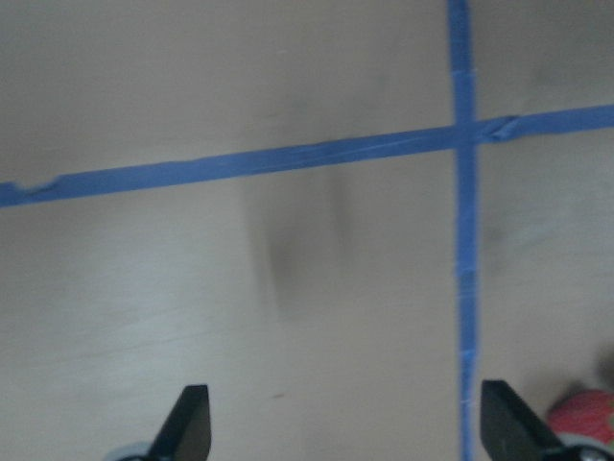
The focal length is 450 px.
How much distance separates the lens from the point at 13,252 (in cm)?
18.8

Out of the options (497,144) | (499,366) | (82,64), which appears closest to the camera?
(82,64)

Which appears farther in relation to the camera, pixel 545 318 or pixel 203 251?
pixel 545 318

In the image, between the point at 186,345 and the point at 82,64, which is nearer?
the point at 82,64

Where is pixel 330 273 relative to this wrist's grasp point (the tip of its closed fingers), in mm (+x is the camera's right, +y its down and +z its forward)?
(-2, -39, 42)

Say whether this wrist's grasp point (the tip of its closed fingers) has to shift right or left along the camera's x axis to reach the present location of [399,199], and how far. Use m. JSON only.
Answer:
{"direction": "right", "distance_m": 0.029}

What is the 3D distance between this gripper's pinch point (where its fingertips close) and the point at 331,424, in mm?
66

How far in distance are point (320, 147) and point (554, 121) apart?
0.11 meters

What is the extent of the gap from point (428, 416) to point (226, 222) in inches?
5.40

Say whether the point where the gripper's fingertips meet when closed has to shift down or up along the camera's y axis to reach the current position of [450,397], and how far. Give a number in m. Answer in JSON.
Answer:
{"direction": "down", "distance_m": 0.024}

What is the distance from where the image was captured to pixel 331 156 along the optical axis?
0.19 meters

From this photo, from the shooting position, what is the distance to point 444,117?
0.20 m

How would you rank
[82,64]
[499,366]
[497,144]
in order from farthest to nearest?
[499,366]
[497,144]
[82,64]

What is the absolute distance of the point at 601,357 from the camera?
224 mm

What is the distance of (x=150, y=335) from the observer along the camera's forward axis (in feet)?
0.66

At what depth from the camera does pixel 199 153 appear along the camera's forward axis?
188mm

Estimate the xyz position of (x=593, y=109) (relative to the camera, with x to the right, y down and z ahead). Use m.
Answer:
(0.129, -0.055, 0.201)

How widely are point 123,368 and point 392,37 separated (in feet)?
0.61

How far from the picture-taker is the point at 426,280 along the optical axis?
0.21 metres

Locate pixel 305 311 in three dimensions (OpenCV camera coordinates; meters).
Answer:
(-0.001, 0.037, 0.205)

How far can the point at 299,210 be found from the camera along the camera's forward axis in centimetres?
19.6

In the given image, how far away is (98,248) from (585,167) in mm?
221

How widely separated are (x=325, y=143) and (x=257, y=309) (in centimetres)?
8.0

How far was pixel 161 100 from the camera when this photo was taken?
18.3cm

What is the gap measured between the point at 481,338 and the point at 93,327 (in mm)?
180

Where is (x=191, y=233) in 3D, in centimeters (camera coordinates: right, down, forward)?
(-5.1, 0.1, 19.4)

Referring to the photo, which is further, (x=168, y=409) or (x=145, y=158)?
(x=168, y=409)
